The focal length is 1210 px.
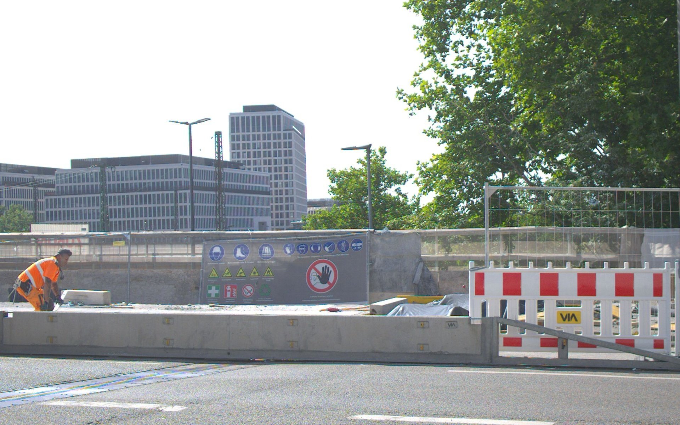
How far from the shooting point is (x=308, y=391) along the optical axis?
1098 cm

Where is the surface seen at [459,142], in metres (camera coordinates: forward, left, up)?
(25.86, -2.59, 1.38)

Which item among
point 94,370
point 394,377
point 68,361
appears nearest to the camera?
point 394,377

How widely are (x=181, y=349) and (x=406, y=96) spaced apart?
1543cm

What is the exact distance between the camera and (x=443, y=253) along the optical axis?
22982 millimetres

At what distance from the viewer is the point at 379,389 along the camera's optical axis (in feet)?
36.2

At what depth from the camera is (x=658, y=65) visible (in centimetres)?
2484

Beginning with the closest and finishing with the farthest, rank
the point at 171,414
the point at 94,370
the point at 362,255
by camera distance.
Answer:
the point at 171,414, the point at 94,370, the point at 362,255

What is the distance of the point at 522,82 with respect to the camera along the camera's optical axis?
23731 mm

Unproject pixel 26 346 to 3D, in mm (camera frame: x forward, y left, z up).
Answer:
(14575, 3739, -1649)

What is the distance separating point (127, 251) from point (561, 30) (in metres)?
9.79

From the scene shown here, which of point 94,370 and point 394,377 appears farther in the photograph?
point 94,370

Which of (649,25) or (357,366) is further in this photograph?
(649,25)

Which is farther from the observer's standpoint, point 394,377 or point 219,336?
point 219,336

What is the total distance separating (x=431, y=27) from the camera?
29.5m

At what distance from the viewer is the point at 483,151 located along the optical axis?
1018 inches

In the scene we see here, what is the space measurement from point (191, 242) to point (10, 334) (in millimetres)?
9735

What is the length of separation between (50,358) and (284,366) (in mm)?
2843

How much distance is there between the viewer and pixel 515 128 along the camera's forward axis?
28269mm

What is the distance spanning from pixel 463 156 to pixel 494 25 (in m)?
3.00

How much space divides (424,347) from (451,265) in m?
9.77

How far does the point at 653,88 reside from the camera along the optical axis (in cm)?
2261

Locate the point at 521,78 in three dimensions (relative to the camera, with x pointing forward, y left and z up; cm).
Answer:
(2366, -358, 251)
